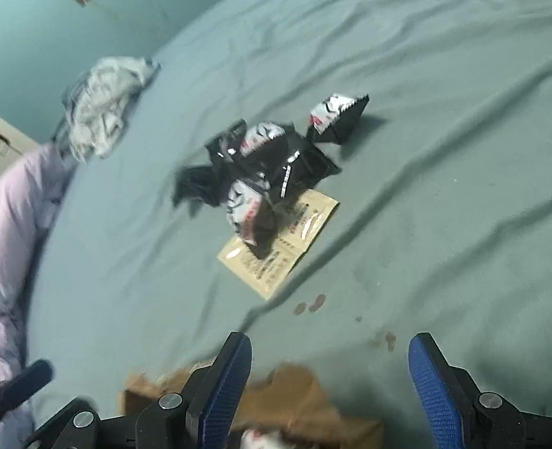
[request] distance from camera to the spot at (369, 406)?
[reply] 170 millimeters
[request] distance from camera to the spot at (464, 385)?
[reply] 68 millimeters
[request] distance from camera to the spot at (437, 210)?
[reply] 197 millimeters
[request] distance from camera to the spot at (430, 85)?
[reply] 242 millimeters
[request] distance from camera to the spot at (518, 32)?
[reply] 214 millimeters
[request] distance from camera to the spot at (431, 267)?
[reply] 184 millimeters
